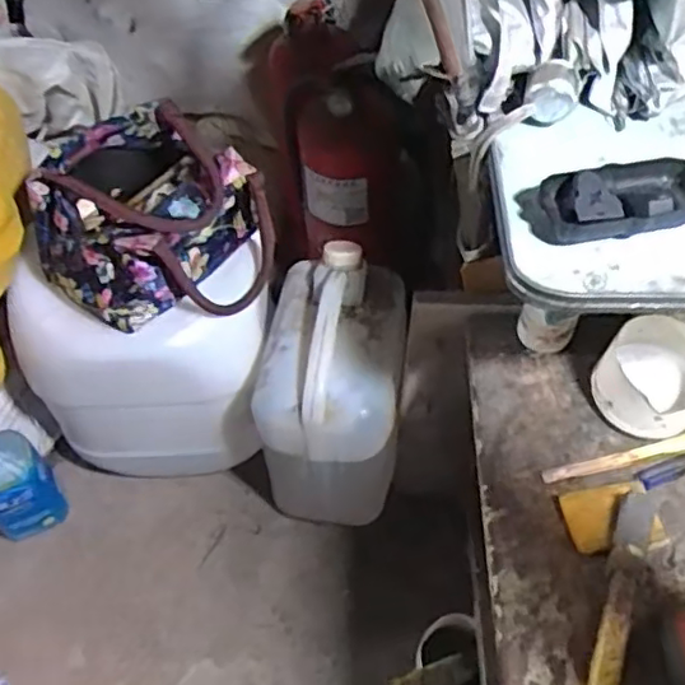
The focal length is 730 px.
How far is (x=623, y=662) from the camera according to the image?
50.1 cm

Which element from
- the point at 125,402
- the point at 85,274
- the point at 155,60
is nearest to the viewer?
the point at 85,274

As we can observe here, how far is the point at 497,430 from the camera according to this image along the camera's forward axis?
62.7 centimetres

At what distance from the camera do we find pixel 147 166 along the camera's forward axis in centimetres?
82.1

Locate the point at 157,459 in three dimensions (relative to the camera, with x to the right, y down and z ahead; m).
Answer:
(-0.242, 0.152, 0.949)

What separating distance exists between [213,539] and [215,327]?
327mm

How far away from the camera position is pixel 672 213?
1.575ft

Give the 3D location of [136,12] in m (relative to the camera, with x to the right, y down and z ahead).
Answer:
(-0.283, -0.454, 1.000)

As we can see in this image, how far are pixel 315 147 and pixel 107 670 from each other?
682 mm

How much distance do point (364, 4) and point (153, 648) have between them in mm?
939

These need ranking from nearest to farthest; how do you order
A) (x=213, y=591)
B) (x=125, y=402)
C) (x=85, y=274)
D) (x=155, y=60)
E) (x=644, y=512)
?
1. (x=644, y=512)
2. (x=85, y=274)
3. (x=125, y=402)
4. (x=213, y=591)
5. (x=155, y=60)

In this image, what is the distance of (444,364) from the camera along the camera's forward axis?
735 millimetres

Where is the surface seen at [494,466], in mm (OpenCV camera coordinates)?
(127, 104, 608)

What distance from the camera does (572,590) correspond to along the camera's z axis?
0.544 meters

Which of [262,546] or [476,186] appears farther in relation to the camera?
[262,546]

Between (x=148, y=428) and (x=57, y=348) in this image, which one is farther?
(x=148, y=428)

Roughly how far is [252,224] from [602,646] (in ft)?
1.784

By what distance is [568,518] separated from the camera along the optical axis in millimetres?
566

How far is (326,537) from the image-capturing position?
0.951 m

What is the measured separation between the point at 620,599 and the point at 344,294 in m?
0.421

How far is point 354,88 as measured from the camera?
82.7cm

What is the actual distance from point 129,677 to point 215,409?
0.346 m
